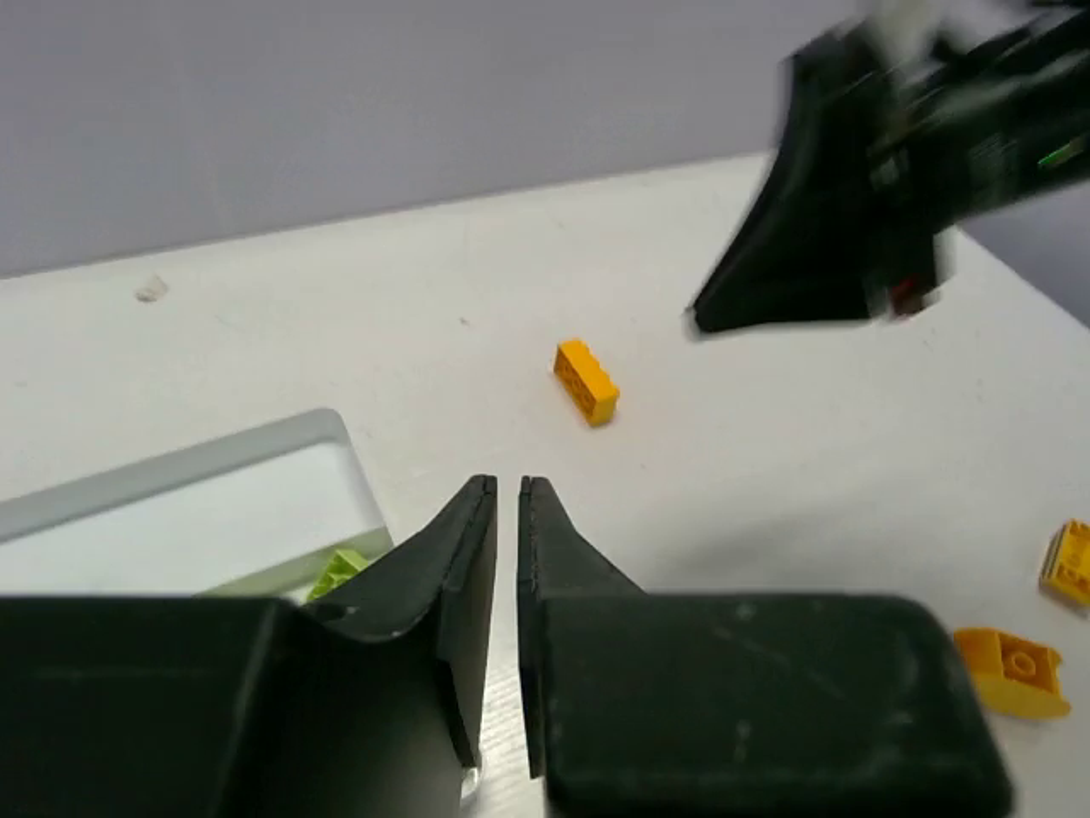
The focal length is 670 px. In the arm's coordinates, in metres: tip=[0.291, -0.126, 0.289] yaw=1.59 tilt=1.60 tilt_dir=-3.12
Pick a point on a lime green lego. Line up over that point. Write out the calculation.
Lime green lego: at (346, 563)
Where the gripper would land: (462, 781)
Offset right in the image ≈ -0.025 m
Offset up in the image ≈ -0.041 m, ignoring height (the point only appears above the landing spot because of the viewpoint)
Image right, in the arm's axes = (cos(yaw), sin(yaw)) = (cos(1.59), sin(1.59)) = (-0.019, 1.000)
Image up, in the arm's axes = (-sin(yaw), cos(yaw)) = (-1.000, -0.019)
Move = offset right * image right + offset up * image up = -0.025 * (-0.019, 1.000) + (-0.041) * (-1.000, -0.019) = (0.041, -0.024) m
Target = tip + move = (0.291, -0.126) + (0.041, -0.024) = (0.332, -0.150) m
Length of the move = sqrt(0.041^2 + (-0.024)^2) = 0.048 m
Lined up before moving (within 0.02 m)? 0.048 >= 0.02, so no
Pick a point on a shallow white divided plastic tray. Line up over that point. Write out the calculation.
Shallow white divided plastic tray: at (244, 512)
Where the gripper would land: (462, 781)
Offset right in the image ≈ -0.157 m
Offset up in the image ≈ 0.155 m
Image right, in the arm's axes = (cos(yaw), sin(yaw)) = (cos(1.59), sin(1.59)) = (-0.019, 1.000)
Image up, in the arm's axes = (-sin(yaw), cos(yaw)) = (-1.000, -0.019)
Move = offset right * image right + offset up * image up = -0.157 * (-0.019, 1.000) + 0.155 * (-1.000, -0.019) = (-0.152, -0.160) m
Target = tip + move = (0.291, -0.126) + (-0.152, -0.160) = (0.139, -0.286) m
Length of the move = sqrt((-0.152)^2 + (-0.160)^2) = 0.221 m
Lined up before moving (within 0.02 m)? 0.221 >= 0.02, so no
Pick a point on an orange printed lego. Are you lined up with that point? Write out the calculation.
Orange printed lego: at (576, 367)
Where the gripper would land: (462, 781)
Offset right in the image ≈ 0.066 m
Offset up in the image ≈ 0.281 m
Image right, in the arm's axes = (cos(yaw), sin(yaw)) = (cos(1.59), sin(1.59)) = (-0.019, 1.000)
Image up, in the arm's axes = (-sin(yaw), cos(yaw)) = (-1.000, -0.019)
Move = offset right * image right + offset up * image up = 0.066 * (-0.019, 1.000) + 0.281 * (-1.000, -0.019) = (-0.282, 0.061) m
Target = tip + move = (0.291, -0.126) + (-0.282, 0.061) = (0.009, -0.065) m
Length of the move = sqrt((-0.282)^2 + 0.061^2) = 0.289 m
Lined up (within 0.02 m)? 0.289 >= 0.02, so no
